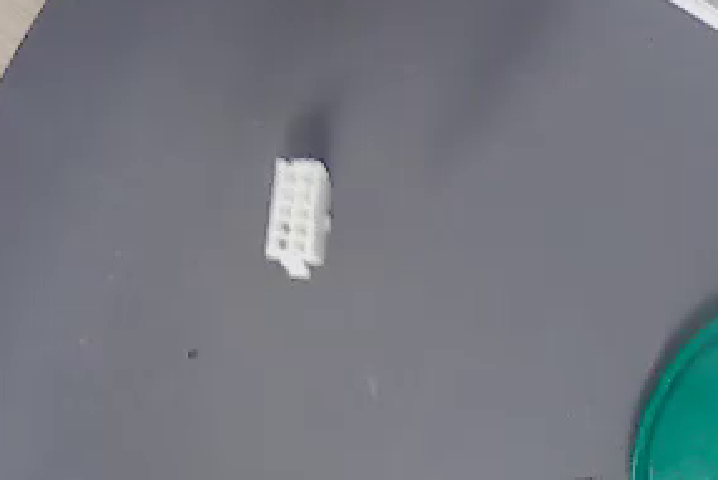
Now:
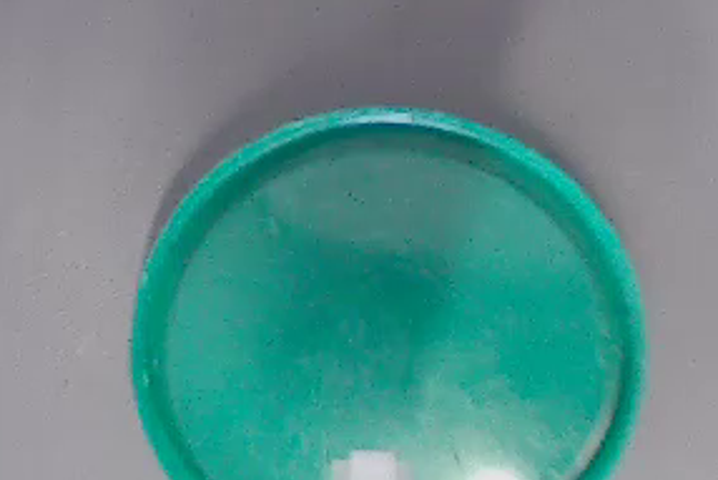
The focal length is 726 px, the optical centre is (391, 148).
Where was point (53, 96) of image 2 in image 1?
[596, 257]
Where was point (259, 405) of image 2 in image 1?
[686, 453]
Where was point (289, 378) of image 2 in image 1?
[706, 436]
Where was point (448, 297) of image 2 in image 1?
out of view
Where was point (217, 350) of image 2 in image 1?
[675, 422]
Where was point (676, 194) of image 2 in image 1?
out of view
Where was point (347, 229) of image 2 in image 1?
out of view
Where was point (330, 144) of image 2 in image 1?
out of view
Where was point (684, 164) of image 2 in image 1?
out of view
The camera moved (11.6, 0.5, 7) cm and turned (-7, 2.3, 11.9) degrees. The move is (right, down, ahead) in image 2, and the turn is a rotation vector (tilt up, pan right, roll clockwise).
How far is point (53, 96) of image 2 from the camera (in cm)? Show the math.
Same point in image 1: (596, 257)
Lens distortion: too large to triangulate
Depth ~ 12.2 cm
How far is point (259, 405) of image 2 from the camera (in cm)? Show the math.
Same point in image 1: (686, 453)
Lens distortion: too large to triangulate
Depth ~ 11.2 cm
